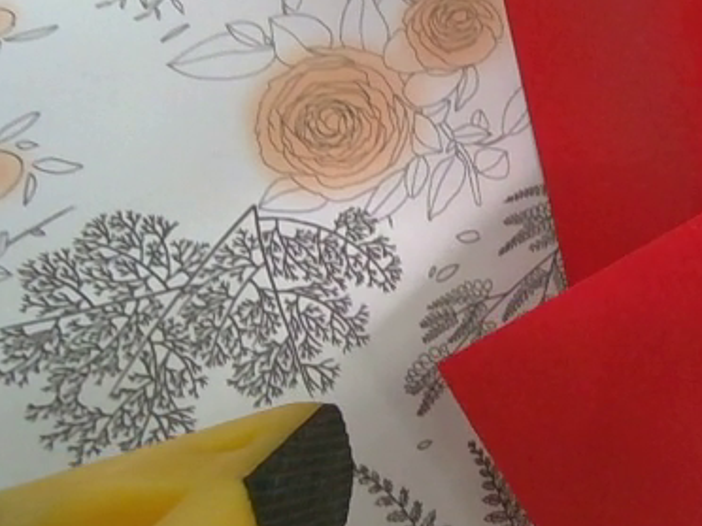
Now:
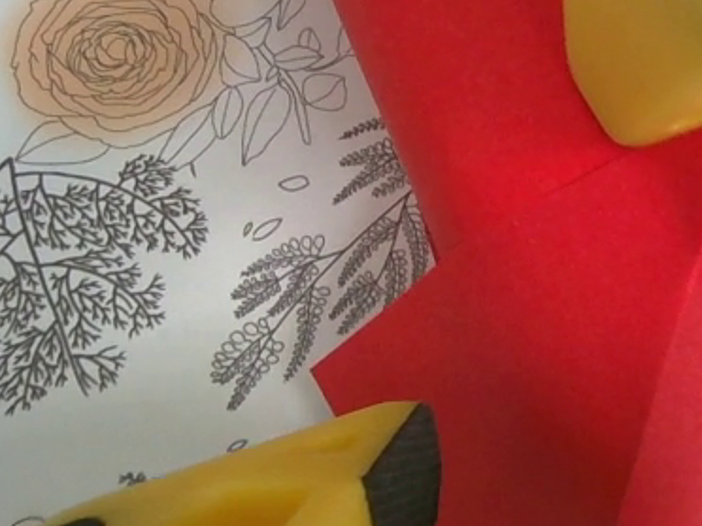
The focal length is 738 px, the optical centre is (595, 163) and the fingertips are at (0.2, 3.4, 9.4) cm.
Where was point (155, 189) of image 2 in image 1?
[362, 236]
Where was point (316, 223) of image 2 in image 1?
[485, 270]
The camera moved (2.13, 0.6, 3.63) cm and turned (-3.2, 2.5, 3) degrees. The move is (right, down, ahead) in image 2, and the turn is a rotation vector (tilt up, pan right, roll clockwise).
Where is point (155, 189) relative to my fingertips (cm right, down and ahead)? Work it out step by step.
In image 1: (362, 236)
Lens distortion: small
With the camera's turn undone = (362, 236) rotated by (3.2, -2.5, -3) degrees = (330, 208)
Shift in x = 330 - 155 = 175 px
Pixels from centre = 330 - 595 = -265 px
Depth = (focal length * move right - pixels from centre * move ahead) / shift = (738 * 2.13 - (-265) * 3.63) / 175 = (1571.94 - (-961.95)) / 175 = 2533.89 / 175 = 14.5 cm
Right of the camera = (x - centre x) * depth / focal length = (155 - 595) * 14.5 / 738 = -8.6 cm
Down from the camera = (y - centre y) * depth / focal length = (189 - 163) * 14.5 / 738 = 0.5 cm
Offset = (right, down, depth) - fingertips = (-8.6, 0.5, 14.5) - (0.2, 3.4, 9.4) = (-8.8, -2.9, 5.1) cm
If I closed now, would that point be between the fingertips? no
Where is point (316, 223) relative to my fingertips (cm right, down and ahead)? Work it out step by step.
In image 1: (485, 270)
Lens distortion: small
With the camera's turn undone = (485, 270) rotated by (3.2, -2.5, -3) degrees = (457, 235)
Shift in x = 457 - 316 = 141 px
Pixels from centre = 457 - 595 = -138 px
Depth = (focal length * move right - pixels from centre * move ahead) / shift = (738 * 2.13 - (-138) * 3.63) / 141 = (1571.94 - (-500.94)) / 141 = 2072.88 / 141 = 14.7 cm
Right of the camera = (x - centre x) * depth / focal length = (316 - 595) * 14.7 / 738 = -5.6 cm
Down from the camera = (y - centre y) * depth / focal length = (223 - 163) * 14.7 / 738 = 1.2 cm
Offset = (right, down, depth) - fingertips = (-5.6, 1.2, 14.7) - (0.2, 3.4, 9.4) = (-5.8, -2.2, 5.3) cm
If I closed now, would that point be between the fingertips? no
